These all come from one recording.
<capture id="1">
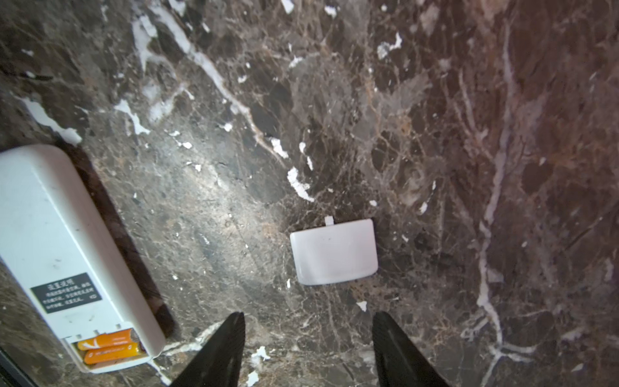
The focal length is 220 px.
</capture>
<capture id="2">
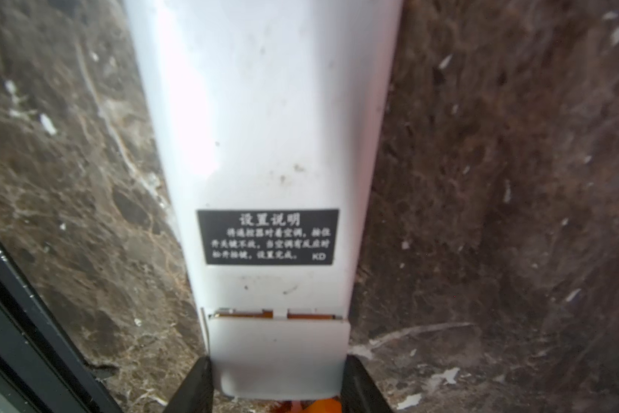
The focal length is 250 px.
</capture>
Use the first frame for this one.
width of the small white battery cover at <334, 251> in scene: 4.9 cm
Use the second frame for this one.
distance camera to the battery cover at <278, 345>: 8.5 cm
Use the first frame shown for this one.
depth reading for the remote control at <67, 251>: 11.6 cm
